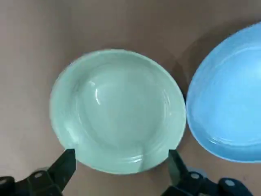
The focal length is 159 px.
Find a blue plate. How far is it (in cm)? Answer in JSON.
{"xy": [228, 102], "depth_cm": 24.4}
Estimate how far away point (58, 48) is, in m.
0.24
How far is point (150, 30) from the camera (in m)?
0.22
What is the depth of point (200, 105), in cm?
24.7
